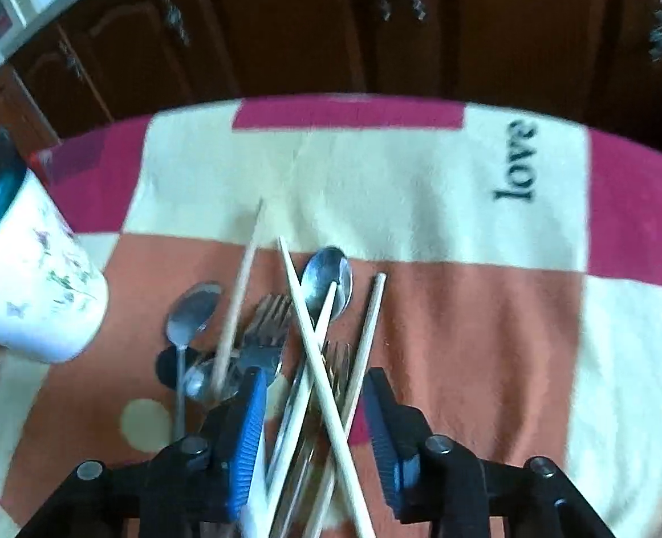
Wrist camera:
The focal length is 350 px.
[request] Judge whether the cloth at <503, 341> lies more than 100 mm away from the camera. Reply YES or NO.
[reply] YES
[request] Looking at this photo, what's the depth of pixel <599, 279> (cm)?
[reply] approximately 15.9 cm
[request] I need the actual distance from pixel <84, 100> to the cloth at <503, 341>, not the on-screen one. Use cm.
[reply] approximately 113.6 cm
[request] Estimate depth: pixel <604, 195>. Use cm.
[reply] approximately 16.4 cm
